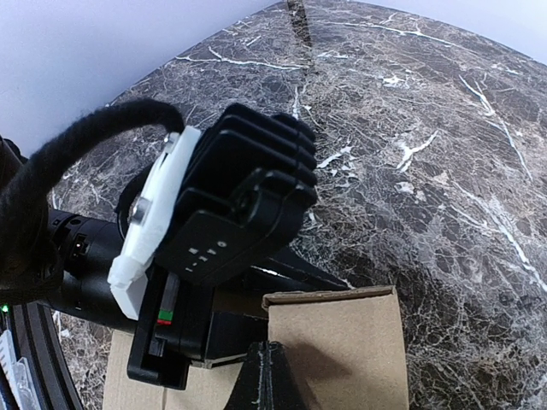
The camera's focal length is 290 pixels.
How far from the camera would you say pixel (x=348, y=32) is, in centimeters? 39.9 cm.
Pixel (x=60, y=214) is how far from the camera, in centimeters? 12.7 cm.
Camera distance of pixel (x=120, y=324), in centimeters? 11.9 cm.
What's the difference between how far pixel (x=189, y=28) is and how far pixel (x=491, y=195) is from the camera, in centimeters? 32.7 cm.
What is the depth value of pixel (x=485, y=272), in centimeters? 16.6 cm.
